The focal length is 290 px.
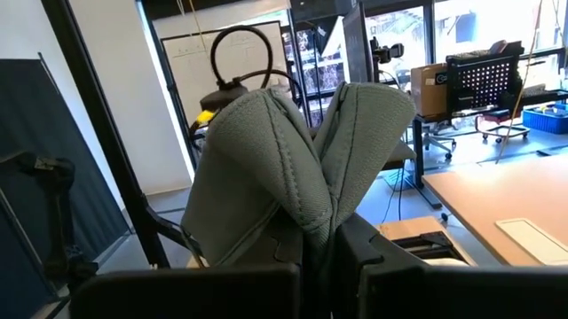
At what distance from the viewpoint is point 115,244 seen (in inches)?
108.43

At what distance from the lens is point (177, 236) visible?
71.4 cm

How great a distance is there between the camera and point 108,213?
2792mm

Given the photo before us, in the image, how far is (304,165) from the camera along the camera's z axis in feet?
0.274

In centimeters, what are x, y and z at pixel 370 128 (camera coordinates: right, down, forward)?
(2.5, -0.9, 8.8)

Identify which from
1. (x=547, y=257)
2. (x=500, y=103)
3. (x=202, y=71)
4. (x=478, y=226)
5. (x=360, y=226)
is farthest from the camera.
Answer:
(x=202, y=71)

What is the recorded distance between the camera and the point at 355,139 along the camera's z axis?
8.8 cm

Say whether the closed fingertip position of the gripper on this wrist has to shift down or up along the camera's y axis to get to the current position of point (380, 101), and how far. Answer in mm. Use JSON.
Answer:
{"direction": "up", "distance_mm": 37}

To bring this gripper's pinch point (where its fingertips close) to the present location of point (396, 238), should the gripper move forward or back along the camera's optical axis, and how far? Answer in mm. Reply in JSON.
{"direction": "forward", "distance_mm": 700}

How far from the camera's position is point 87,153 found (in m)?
2.684

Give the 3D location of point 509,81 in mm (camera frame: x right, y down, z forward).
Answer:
(1529, -546, 1972)

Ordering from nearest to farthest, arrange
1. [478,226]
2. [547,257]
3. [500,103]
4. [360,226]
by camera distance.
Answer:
1. [360,226]
2. [547,257]
3. [478,226]
4. [500,103]

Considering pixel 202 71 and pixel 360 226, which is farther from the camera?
pixel 202 71

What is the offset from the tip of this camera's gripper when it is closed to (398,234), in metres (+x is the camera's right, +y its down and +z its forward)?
(0.304, 0.197, 0.718)

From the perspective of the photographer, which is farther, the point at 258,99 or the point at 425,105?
the point at 425,105

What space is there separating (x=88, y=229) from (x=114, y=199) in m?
0.435

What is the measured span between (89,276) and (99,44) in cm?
301.7

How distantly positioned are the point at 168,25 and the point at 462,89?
293.9cm

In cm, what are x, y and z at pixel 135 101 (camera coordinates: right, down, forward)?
(-168.7, -64.1, 313.9)

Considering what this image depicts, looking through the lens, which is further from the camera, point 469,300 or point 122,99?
point 122,99

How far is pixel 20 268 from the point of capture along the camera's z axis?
195.0 cm

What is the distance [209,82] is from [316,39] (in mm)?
1223

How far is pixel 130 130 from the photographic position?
3.224m

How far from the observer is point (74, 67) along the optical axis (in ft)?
1.862

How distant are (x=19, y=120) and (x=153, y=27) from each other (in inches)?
64.12

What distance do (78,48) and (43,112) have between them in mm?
2394

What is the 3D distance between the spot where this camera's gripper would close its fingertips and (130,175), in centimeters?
65.7
